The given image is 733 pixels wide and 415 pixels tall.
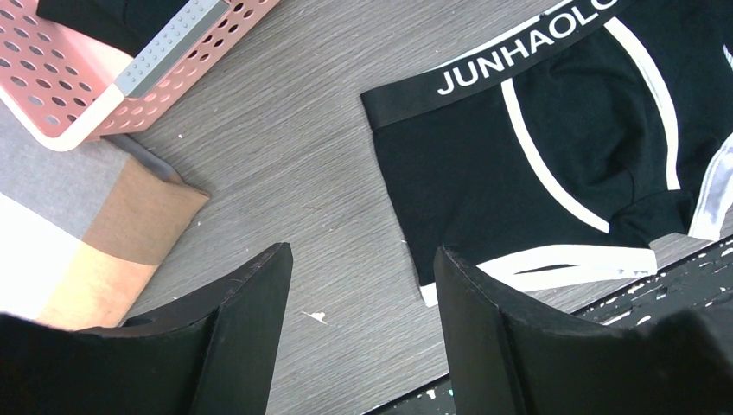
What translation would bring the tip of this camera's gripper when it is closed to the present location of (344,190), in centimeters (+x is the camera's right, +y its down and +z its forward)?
(-1.6, -3.4, 16.1)

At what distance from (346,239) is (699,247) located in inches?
12.00

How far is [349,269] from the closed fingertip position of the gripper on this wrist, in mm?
172

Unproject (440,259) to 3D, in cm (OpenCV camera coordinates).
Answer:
(2.7, 1.8, 13.5)

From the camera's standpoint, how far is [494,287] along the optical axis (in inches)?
3.87

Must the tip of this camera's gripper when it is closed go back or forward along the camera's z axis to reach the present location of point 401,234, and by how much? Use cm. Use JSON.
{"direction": "forward", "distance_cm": 16.6}

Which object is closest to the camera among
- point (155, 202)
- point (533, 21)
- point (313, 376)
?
point (155, 202)

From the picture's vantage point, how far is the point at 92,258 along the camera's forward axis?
269 mm

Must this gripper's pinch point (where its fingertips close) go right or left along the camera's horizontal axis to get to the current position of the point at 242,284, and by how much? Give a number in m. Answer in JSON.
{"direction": "left", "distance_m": 0.030}

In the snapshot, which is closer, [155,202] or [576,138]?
[155,202]

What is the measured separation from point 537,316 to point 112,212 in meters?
0.291

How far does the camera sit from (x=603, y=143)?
30.1 cm

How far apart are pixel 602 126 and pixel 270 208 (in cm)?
27.9

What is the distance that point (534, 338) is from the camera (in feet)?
0.198

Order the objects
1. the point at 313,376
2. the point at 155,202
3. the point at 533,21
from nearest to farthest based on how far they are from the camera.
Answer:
the point at 155,202
the point at 533,21
the point at 313,376

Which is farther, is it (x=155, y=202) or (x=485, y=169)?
(x=485, y=169)

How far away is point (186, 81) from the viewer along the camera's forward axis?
0.275 meters

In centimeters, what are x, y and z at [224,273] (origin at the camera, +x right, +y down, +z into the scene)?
(-12.1, 5.4, 31.7)

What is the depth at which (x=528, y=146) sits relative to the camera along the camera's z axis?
0.992 feet

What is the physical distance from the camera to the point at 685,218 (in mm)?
303

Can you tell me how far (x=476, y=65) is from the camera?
0.297 m

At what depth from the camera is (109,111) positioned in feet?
0.713

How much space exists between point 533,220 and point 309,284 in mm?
196

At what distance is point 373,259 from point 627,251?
0.671ft

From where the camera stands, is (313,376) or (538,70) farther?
(313,376)

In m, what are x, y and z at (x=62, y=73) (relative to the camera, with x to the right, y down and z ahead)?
(-0.220, -0.098, 0.267)

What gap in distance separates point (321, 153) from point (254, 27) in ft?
0.370
